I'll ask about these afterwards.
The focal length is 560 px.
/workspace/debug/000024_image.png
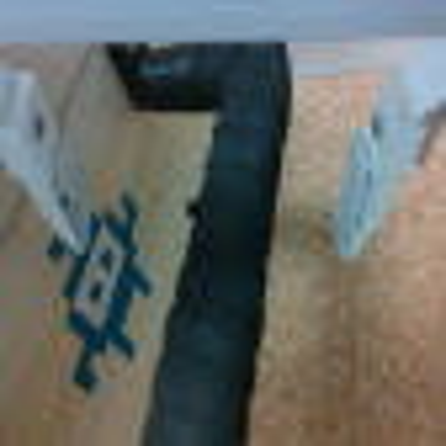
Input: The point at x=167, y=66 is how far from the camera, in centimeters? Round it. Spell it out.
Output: twenty-five centimetres
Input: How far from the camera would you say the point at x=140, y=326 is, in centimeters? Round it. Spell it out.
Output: twenty-seven centimetres
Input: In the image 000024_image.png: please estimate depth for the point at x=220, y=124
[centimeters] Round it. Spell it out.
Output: twenty-two centimetres
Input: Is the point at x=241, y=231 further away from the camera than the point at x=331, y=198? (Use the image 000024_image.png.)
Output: no
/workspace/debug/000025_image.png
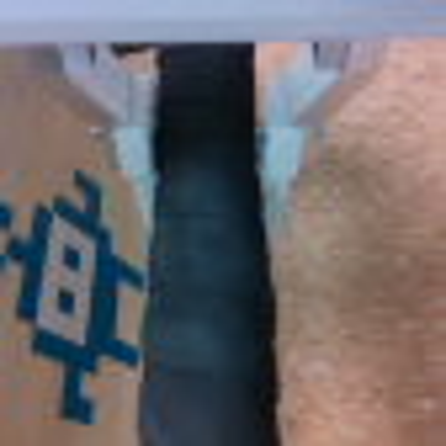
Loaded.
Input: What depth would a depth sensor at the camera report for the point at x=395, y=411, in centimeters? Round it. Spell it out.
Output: twenty-four centimetres
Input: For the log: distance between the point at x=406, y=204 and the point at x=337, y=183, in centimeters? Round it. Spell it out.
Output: four centimetres
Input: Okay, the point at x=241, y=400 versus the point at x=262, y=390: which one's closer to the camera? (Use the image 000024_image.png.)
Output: the point at x=241, y=400
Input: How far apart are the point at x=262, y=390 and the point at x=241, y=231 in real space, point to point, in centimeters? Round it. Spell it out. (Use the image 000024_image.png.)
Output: fifteen centimetres
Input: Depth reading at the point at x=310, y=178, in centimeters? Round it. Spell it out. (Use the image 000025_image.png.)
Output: thirty-one centimetres
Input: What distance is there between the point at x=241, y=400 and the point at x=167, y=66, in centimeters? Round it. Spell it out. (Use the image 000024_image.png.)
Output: fifteen centimetres
